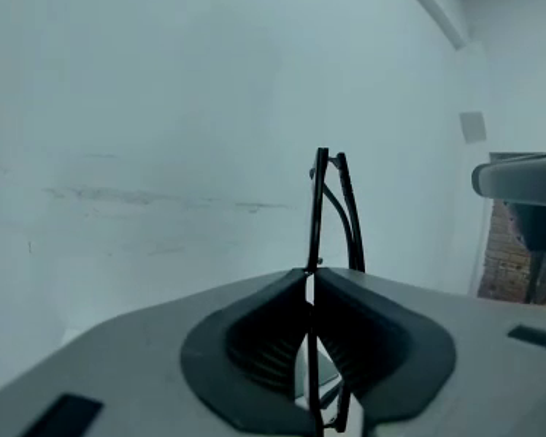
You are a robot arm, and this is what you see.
I need to know which is nearer the camera, the point at <215, 63> or the point at <447, 12>. Reply in plain English.
The point at <215, 63> is in front.

Find the depth of the point at <467, 136>. Reply in plain English.
Estimated at 1.002 m.

Which is farther from the spot the photo was taken from, the point at <317, 130> or the point at <228, 10>? Reply in plain English.
The point at <317, 130> is the more distant one.

